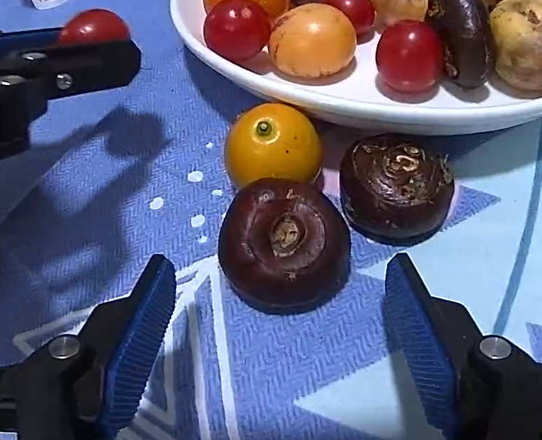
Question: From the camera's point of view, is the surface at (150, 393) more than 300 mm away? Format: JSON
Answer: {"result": false}

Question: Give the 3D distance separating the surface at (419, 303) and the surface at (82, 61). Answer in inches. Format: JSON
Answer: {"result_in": 5.0}

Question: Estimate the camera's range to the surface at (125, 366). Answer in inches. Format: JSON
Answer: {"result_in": 3.3}

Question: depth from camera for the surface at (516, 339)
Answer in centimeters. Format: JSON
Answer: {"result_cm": 12.7}

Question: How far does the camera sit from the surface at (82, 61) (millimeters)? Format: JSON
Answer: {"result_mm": 130}

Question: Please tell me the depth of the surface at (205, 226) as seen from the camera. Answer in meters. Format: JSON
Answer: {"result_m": 0.171}

